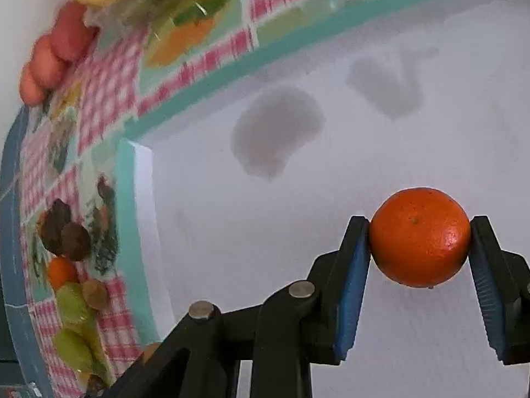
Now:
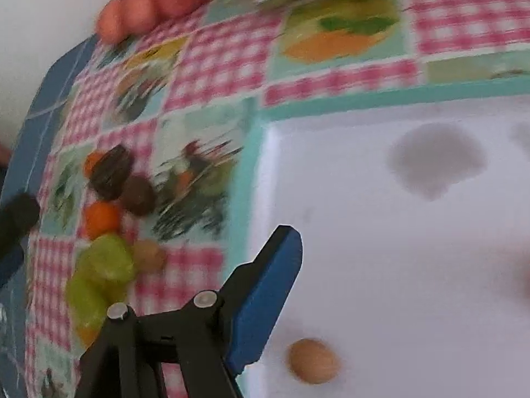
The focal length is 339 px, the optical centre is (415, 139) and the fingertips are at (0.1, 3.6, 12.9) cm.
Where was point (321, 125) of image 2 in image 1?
[178, 126]
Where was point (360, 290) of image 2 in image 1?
[232, 286]
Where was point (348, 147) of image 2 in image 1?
[199, 142]
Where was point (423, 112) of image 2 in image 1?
[255, 82]
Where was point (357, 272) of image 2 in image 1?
[226, 267]
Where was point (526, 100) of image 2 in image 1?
[360, 33]
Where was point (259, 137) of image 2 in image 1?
[130, 159]
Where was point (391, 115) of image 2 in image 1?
[226, 97]
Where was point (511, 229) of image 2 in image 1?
[359, 195]
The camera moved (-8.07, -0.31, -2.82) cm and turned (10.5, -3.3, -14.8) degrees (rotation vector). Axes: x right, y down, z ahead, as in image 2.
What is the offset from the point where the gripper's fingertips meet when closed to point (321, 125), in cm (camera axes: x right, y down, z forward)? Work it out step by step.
Match in image 1: (178, 126)
Lens distortion: too large to triangulate
Estimated depth: about 22.0 cm
Right of the camera: about -6.3 cm
Down from the camera: about -1.0 cm
From the fingertips = (right, down, depth) - fingertips = (-6.3, -1.0, 22.0) - (0.1, 3.6, 12.9) = (-6.4, -4.6, 9.1) cm
Would closing now pinch that exact spot? no
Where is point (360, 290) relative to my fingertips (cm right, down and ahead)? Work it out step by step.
Match in image 1: (232, 286)
Lens distortion: too large to triangulate
Estimated depth: about 17.2 cm
Right of the camera: about -3.0 cm
Down from the camera: about 8.3 cm
From the fingertips = (right, down, depth) - fingertips = (-3.0, 8.3, 17.2) - (0.1, 3.6, 12.9) = (-3.1, 4.7, 4.3) cm
Would closing now pinch that exact spot? no
